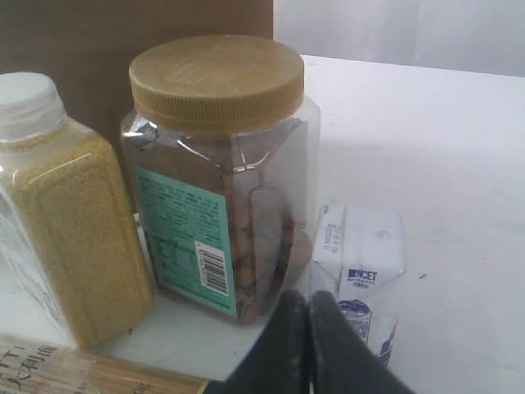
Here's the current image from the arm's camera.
1. Left or right of the gripper: the jar located at column 221, row 128?
A: left
B: right
A
2. find the forward offset of the jar located at column 221, row 128 from the fingertips along the gripper's pointing direction
A: 8in
B: 5in
B
3. In the wrist cam view, is the jar located at column 221, row 128 up or down from where the gripper points, and by how much?
A: up by 1in
B: down by 1in
A
